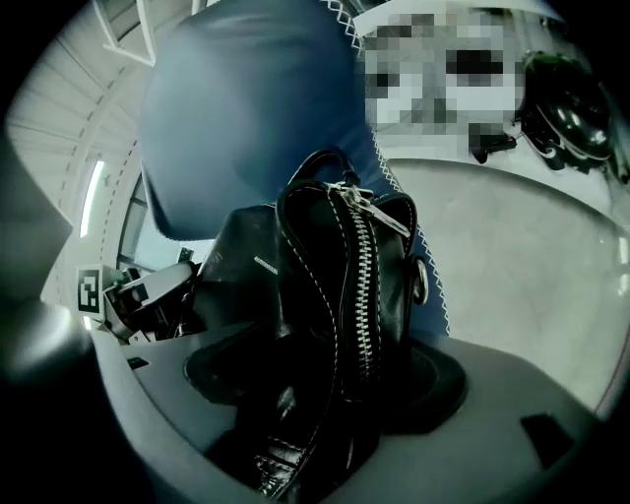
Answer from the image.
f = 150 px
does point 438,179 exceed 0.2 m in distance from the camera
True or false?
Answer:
true
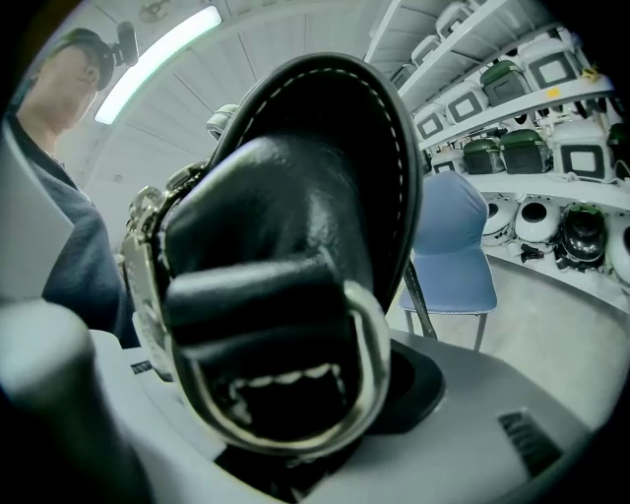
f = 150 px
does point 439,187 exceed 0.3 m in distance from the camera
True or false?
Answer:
true
